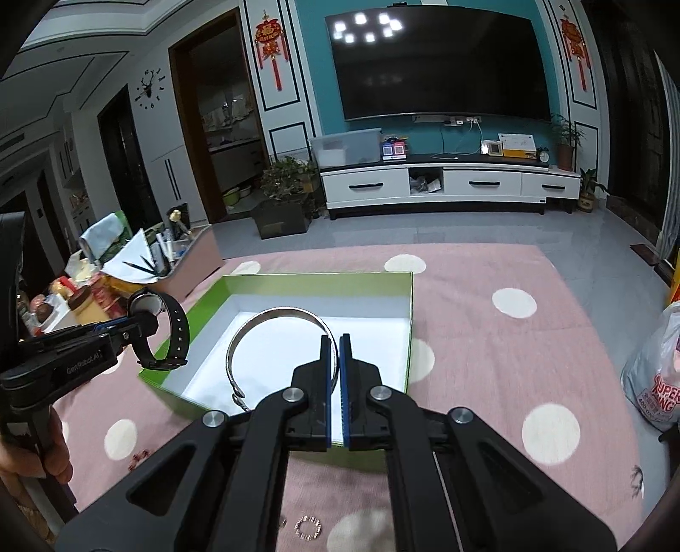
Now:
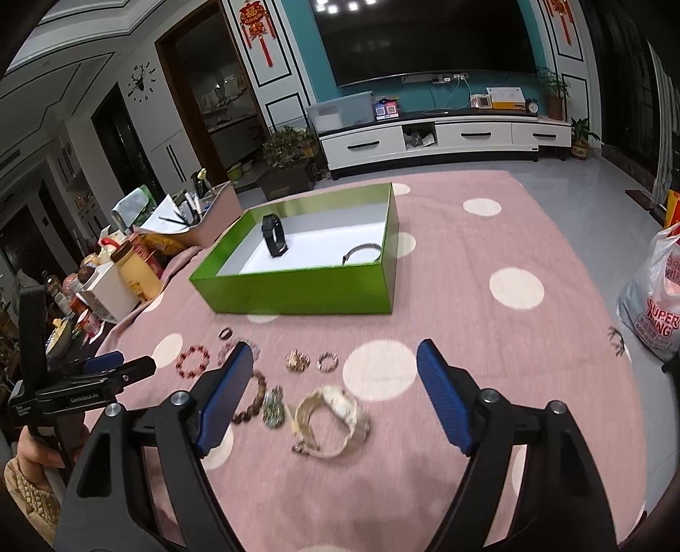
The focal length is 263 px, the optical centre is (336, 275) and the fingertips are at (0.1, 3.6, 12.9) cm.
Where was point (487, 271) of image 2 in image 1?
[521, 409]
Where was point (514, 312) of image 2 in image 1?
[546, 469]
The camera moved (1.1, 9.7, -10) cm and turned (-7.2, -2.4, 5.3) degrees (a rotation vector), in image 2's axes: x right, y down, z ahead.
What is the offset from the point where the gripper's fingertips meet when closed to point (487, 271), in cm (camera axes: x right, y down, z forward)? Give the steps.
Same point in image 1: (521, 409)
Lens distortion: too large to triangulate
Depth ≈ 29.1 cm
Right of the camera ≈ 19.1 cm
Down from the camera ≈ -0.6 cm
Offset = (right, down, depth) − fingertips = (19.1, -0.6, 29.1) − (0.1, 3.6, 12.9) = (19.0, -4.2, 16.2) cm
Is that point where the fingertips would close? no
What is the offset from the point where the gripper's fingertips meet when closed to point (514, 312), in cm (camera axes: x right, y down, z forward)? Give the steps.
Same point in image 1: (546, 469)
Lens distortion: too large to triangulate
Depth ≈ 23.5 cm
Right of the camera ≈ 19.4 cm
Down from the camera ≈ 4.0 cm
Offset = (right, down, depth) − fingertips = (19.4, 4.0, 23.5) − (0.1, 3.6, 12.9) = (19.3, 0.4, 10.6) cm
Is that point where the fingertips would close? no
